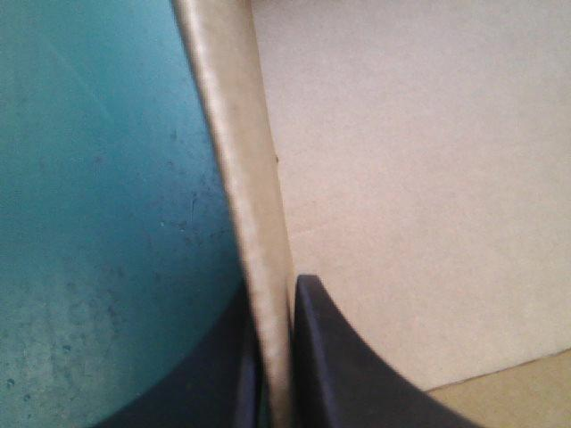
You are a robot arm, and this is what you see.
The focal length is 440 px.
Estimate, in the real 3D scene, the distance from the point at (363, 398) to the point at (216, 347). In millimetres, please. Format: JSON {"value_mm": 29}
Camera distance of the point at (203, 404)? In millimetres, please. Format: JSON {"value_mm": 63}
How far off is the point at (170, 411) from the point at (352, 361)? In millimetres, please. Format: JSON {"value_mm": 31}
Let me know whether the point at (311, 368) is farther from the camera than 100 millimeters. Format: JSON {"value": false}
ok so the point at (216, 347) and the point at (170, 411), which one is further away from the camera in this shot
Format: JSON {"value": "point at (216, 347)"}
